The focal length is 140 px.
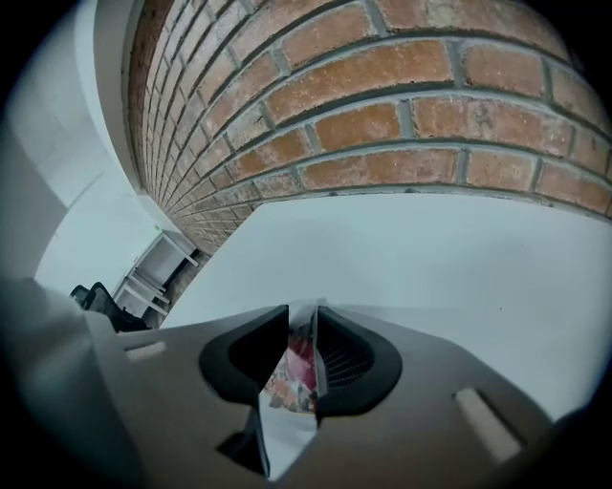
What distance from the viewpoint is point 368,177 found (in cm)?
17.9

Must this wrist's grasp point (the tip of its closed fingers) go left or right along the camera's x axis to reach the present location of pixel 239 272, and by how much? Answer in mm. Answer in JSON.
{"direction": "left", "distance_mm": 82}

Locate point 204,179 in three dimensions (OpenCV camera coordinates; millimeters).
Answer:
(-321, -194, 380)

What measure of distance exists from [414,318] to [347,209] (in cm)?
14.8

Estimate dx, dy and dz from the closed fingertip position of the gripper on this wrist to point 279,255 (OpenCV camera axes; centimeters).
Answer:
(-2.5, -3.4, 6.9)

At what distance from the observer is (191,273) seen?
1805mm

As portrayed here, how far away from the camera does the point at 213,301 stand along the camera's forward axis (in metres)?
0.160

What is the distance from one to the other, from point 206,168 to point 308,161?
32.4 centimetres

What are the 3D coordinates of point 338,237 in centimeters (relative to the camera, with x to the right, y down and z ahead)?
(3.7, -0.3, 15.9)

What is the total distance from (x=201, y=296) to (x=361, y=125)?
31.0cm

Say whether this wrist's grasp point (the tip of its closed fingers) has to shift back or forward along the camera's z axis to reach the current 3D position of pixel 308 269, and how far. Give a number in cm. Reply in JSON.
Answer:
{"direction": "forward", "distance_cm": 3.7}

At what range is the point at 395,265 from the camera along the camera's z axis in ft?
0.361

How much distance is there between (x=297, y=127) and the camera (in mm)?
168

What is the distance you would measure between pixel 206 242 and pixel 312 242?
1.350 meters

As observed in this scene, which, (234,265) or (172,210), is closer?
(234,265)

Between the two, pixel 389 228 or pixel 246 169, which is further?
pixel 246 169

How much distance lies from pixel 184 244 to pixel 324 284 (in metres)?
2.766

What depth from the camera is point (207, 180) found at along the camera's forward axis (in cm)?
37.6

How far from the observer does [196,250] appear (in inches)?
84.83

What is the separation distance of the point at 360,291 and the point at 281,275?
8.3 centimetres

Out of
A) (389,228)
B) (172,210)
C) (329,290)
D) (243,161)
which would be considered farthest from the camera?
(172,210)

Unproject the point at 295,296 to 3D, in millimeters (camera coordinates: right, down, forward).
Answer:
(-9, 52, 127)

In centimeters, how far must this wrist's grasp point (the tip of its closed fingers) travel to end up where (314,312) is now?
1.7

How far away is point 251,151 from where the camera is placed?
232 millimetres

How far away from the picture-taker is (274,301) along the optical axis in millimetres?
131

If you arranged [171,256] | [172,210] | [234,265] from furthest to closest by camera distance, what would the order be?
[171,256]
[172,210]
[234,265]
